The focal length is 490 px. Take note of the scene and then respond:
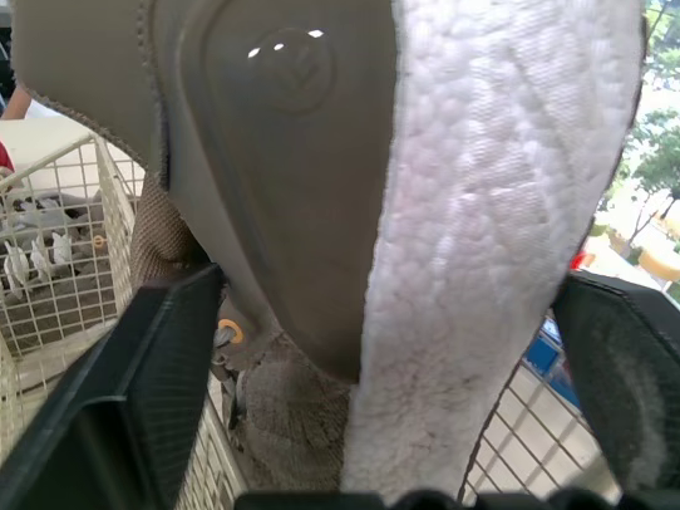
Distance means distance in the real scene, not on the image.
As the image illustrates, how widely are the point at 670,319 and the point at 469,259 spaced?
0.03 metres

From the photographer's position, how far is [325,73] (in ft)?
0.23

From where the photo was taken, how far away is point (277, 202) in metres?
0.08

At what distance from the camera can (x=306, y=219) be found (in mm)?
82

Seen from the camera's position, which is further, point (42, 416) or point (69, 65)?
point (69, 65)

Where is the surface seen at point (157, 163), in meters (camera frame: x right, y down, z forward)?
(-0.035, -0.017, 0.094)

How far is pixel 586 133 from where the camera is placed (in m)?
0.07

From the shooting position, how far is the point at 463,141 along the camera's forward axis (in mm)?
69

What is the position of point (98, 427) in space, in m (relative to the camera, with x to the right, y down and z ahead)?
(-0.031, 0.022, 0.062)

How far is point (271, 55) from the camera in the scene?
7.2 cm

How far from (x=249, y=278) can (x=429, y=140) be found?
0.04 m

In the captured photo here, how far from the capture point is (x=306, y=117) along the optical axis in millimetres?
74

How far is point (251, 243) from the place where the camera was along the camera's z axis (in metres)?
0.09

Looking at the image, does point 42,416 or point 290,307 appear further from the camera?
point 290,307

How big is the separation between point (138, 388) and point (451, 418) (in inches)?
2.43

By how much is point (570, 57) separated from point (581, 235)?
0.03 m

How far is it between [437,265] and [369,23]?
0.118 ft

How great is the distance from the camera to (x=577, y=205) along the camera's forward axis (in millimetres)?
79

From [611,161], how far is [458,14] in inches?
1.45

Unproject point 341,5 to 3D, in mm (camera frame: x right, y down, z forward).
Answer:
(0, -34, 68)
